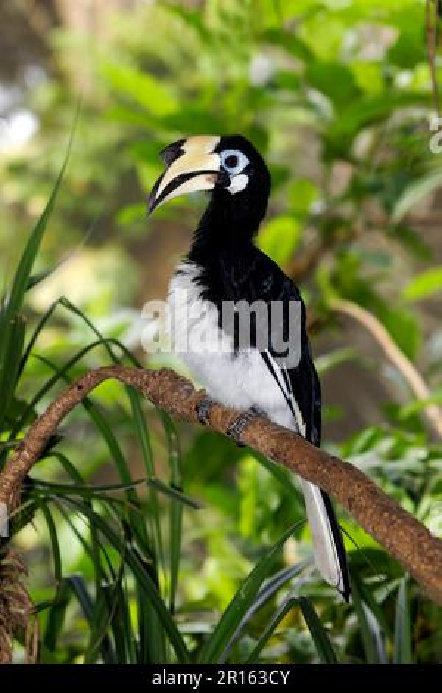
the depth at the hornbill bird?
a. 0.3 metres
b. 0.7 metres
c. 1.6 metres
c
